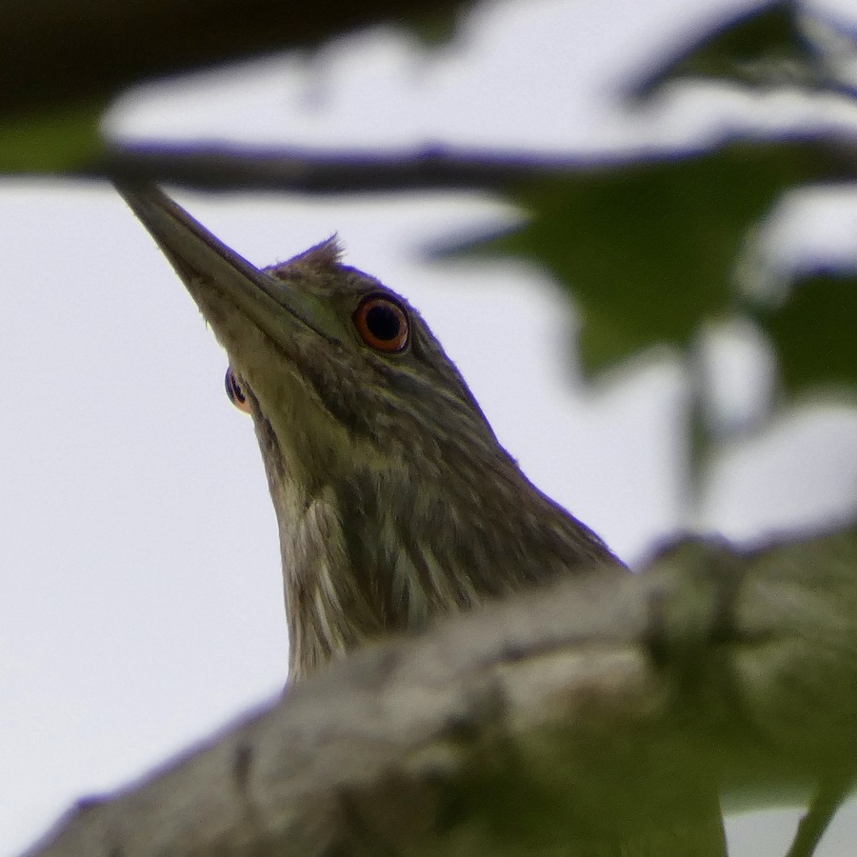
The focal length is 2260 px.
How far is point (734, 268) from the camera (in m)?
0.570
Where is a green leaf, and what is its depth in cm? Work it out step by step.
Pixel: (650, 239)
Edge pixels: (448, 252), (832, 167)
Span in the image = √((832 - 448)² + (252 - 167)²) = 393 px
Physical span ≈ 10.0 cm
Depth = focal length · physical span / span in the image = 2260 · 10.0 / 393 = 57.5 cm
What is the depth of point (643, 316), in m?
0.581
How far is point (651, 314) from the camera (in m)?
0.579
